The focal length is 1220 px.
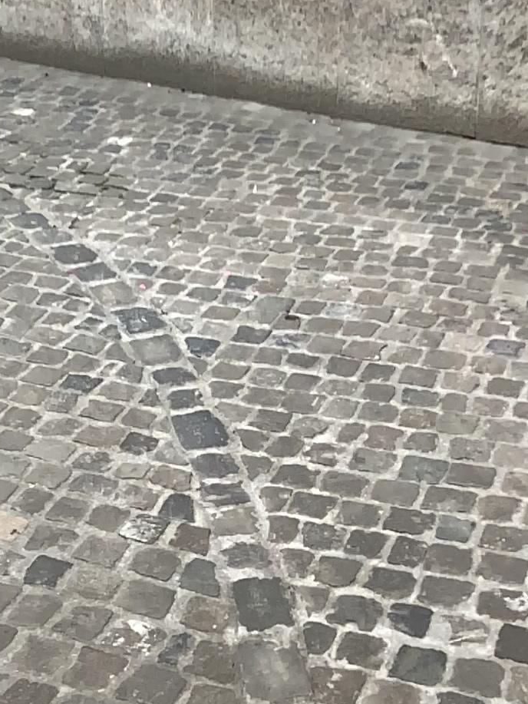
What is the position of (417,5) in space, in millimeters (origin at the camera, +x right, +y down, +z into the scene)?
(600, -1353, 4881)

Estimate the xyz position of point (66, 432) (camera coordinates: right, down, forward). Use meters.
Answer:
(-0.46, 0.19, 2.84)

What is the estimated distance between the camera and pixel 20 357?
3.18 m

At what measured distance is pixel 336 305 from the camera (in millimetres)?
3496

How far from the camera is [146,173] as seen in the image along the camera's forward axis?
4541 mm

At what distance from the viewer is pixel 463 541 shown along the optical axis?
244 cm

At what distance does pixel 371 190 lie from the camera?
4.38 metres

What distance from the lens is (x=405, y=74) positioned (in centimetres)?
497

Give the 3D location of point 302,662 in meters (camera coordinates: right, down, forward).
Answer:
(0.07, 0.55, 2.13)

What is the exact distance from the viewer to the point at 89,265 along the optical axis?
3.74 metres

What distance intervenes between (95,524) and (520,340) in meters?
1.33

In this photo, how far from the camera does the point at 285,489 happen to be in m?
2.63

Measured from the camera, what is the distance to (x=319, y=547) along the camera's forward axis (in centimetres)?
244
